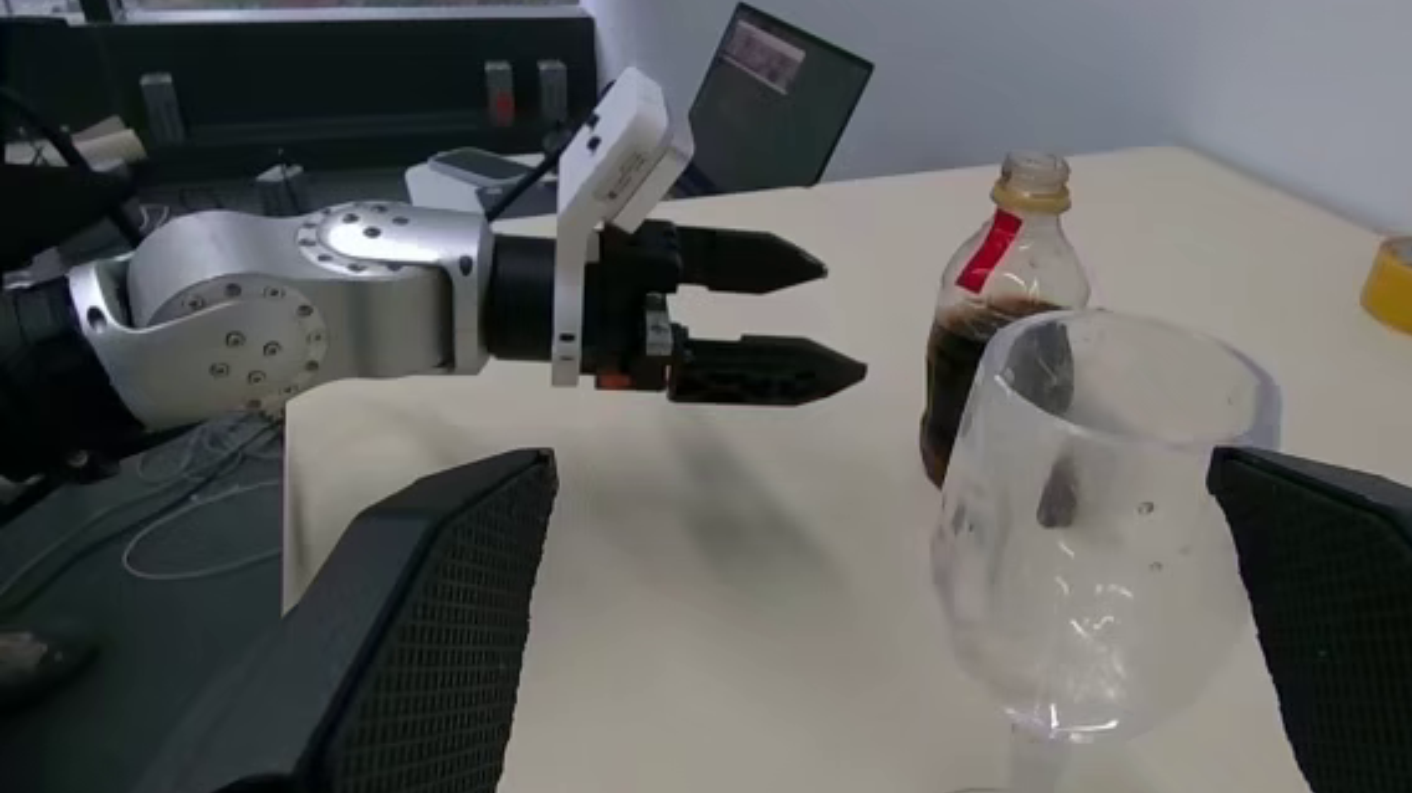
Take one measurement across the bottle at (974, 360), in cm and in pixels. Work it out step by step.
Actual span: about 13.1 cm
Endpoints: (922, 456), (1068, 190)
Span in pixels = sqrt((1068 - 922)^2 + (456 - 190)^2) = 303 px
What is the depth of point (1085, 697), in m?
0.194
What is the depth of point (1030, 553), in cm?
18.9
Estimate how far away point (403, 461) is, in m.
0.425
